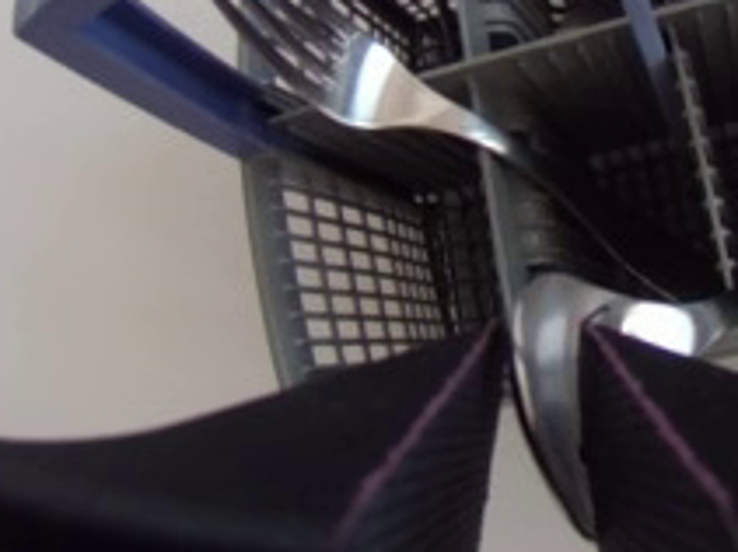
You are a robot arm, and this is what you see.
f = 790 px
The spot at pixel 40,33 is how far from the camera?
12.7 centimeters
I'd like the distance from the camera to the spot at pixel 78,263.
40.3 centimeters
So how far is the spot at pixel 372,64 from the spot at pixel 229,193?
19.8 centimeters
